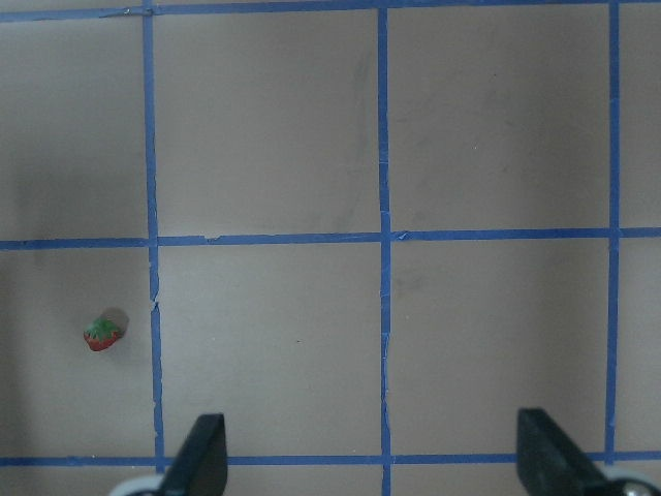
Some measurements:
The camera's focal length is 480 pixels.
With respect to the gripper, is the strawberry located on the left or on the right?
left
Robot, how far forward along the gripper's axis is the strawberry from your fingertips? Report lengths in inches. Digits only.
12.4
